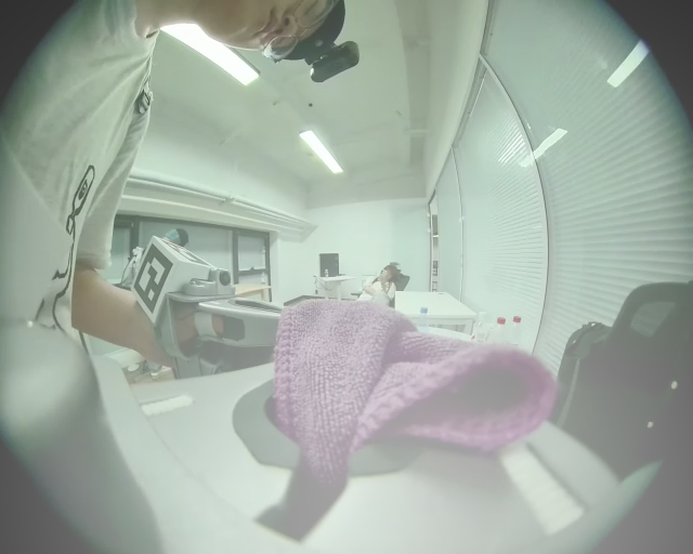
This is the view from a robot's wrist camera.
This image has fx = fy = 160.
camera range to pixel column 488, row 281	3ft
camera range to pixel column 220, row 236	9ft
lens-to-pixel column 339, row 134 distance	8ft
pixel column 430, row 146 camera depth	7ft
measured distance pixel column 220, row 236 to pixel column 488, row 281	13ft
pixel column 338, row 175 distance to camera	13ft
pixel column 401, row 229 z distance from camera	12ft
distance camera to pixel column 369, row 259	13ft
